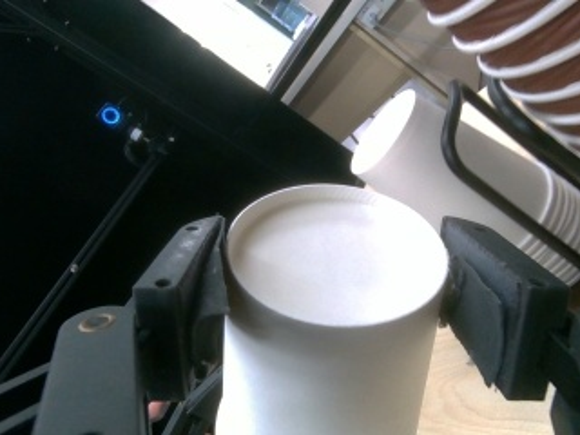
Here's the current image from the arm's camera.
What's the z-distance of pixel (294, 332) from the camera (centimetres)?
The camera is 7.8 centimetres from pixel (294, 332).
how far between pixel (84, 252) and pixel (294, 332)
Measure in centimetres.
About 142.3 centimetres, straight-line.
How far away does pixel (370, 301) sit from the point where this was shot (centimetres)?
8.2 centimetres or so.
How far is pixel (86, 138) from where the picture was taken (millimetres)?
Maybe 1421 millimetres.
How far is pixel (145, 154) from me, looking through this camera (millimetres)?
The depth is 1495 millimetres.
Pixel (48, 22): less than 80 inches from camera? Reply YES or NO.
YES
